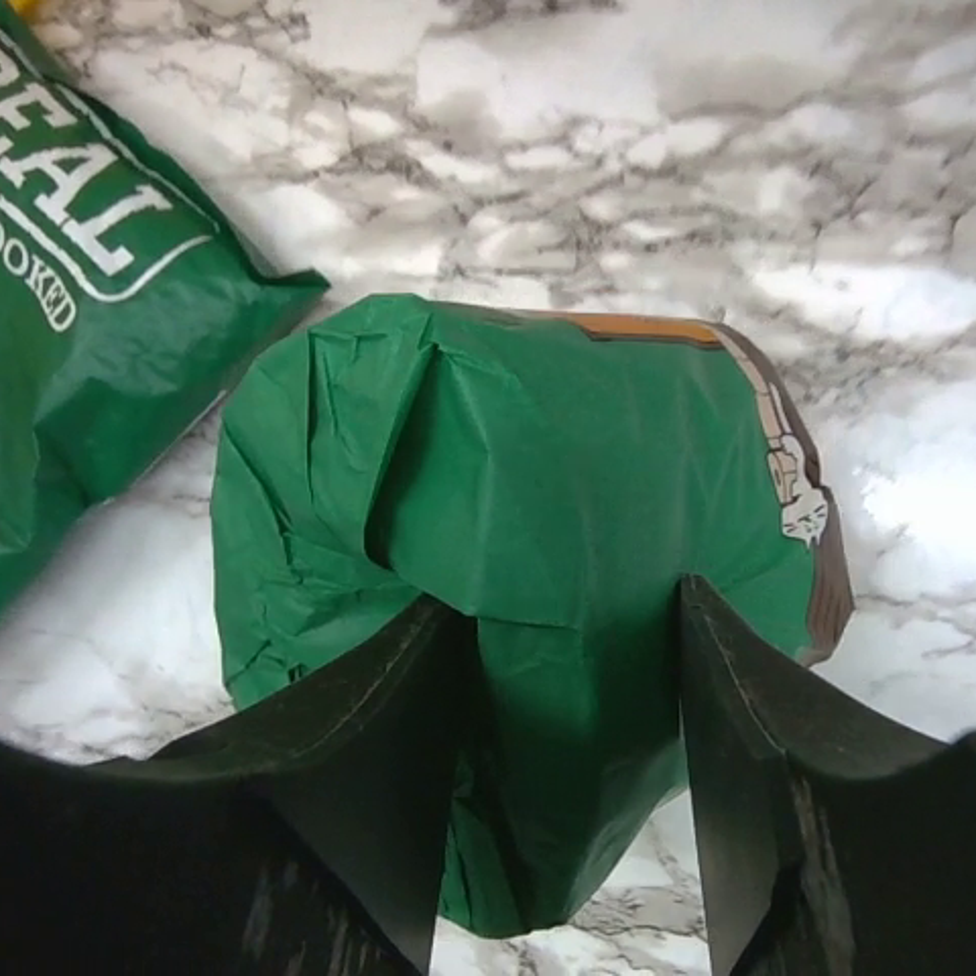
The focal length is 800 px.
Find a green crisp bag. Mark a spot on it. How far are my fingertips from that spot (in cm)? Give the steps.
Where the fingertips would meet: at (572, 598), depth ≈ 14.9 cm
Green crisp bag: at (525, 468), depth ≈ 11.5 cm
Forward = object depth − fingertip depth = 11.5 − 14.9 = -3.4 cm
Right of the fingertips ≈ -0.5 cm
Down from the fingertips ≈ -2.3 cm
Distance = √(forward² + right² + down²) = √((-3.4)² + (-0.5)² + (-2.3)²) = 4.1 cm
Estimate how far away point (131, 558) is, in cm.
30.0
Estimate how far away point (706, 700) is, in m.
0.109
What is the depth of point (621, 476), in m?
0.128
